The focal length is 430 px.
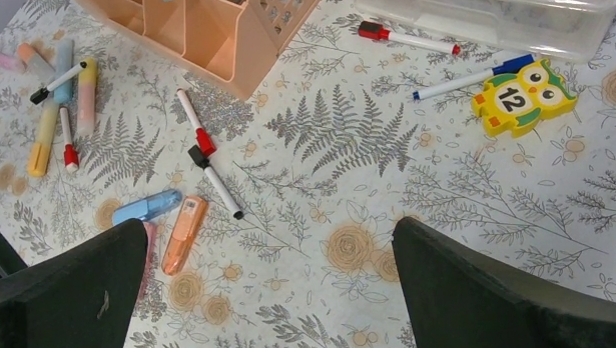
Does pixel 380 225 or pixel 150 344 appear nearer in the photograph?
pixel 380 225

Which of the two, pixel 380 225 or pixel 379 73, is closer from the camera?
pixel 380 225

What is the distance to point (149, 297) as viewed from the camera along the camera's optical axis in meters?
0.44

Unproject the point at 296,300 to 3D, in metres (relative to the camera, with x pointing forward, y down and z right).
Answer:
(0.394, 0.115, -0.011)

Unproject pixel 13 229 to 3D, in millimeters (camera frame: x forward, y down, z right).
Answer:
(537, 73, -388)

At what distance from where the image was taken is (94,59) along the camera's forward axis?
603mm

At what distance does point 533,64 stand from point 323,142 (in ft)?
0.65

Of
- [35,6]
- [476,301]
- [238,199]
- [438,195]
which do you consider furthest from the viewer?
[35,6]

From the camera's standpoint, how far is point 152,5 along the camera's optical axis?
0.51 m

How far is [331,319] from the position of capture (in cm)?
37.9

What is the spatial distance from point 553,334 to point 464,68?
394mm

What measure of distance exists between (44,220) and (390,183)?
16.96 inches

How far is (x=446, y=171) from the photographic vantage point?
39.5 centimetres

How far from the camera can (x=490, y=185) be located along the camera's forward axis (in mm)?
380

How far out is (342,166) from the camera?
427mm

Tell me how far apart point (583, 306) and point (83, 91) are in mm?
612

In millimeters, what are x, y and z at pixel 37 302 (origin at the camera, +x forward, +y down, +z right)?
(77, 24, -51)

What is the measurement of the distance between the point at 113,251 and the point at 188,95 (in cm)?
43.4

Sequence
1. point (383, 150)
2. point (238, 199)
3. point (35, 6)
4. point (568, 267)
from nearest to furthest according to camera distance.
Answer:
1. point (568, 267)
2. point (383, 150)
3. point (238, 199)
4. point (35, 6)

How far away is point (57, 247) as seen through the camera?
50.4 centimetres

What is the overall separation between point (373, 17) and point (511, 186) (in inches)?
9.09

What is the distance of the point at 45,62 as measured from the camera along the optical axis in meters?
0.63

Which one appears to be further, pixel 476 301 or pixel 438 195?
pixel 438 195
